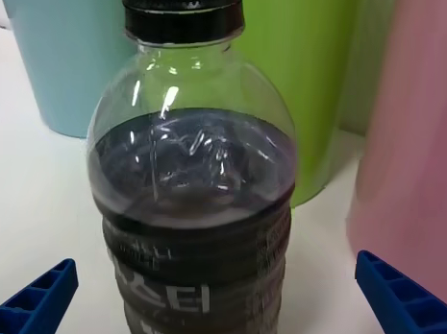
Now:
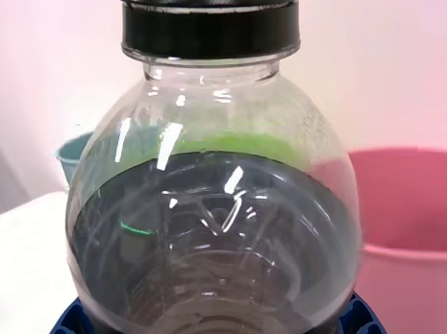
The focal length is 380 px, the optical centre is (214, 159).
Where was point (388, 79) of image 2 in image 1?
out of view
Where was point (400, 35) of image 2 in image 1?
out of view
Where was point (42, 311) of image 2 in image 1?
out of view
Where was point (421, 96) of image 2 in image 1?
out of view
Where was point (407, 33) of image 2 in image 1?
out of view
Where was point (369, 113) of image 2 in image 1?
out of view
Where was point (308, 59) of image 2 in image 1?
out of view
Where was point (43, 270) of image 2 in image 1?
out of view
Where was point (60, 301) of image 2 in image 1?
out of view
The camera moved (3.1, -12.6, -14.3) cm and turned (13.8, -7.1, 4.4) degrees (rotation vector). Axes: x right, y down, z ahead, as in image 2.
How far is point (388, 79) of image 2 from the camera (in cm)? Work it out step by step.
Same point in image 1: out of view, so can't triangulate
Depth by eye ≈ 34.9 cm
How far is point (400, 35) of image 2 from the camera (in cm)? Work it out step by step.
Same point in image 1: out of view, so can't triangulate
Depth by eye ≈ 33.0 cm
